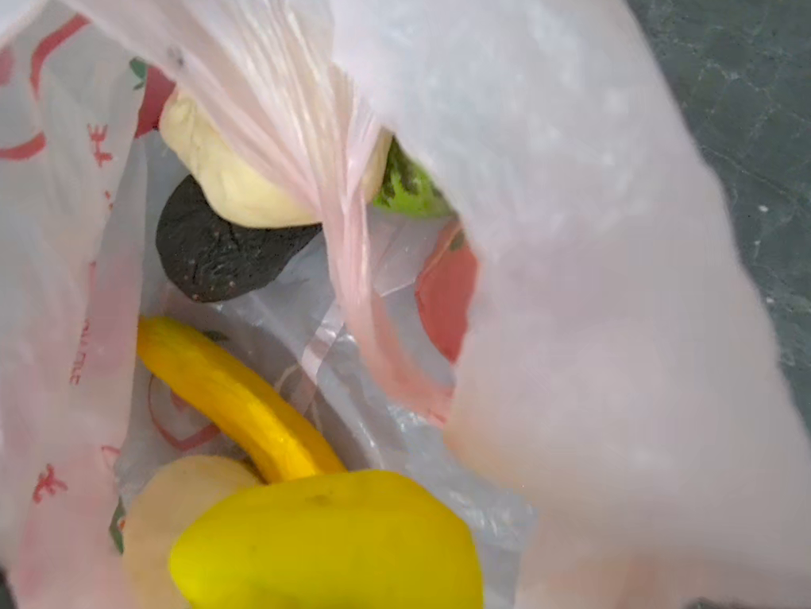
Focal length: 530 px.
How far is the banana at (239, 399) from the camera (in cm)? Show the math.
Actual span ≈ 2.7 cm
Opposite edges: (216, 425), (261, 377)
Span in pixels = √((261 − 216)² + (425 − 377)²) = 66 px
Depth = focal length × actual span ÷ span in pixels = 530 × 2.7 ÷ 66 = 21.7 cm
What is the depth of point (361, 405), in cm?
24.5
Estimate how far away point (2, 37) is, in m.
0.090
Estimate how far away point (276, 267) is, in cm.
23.8
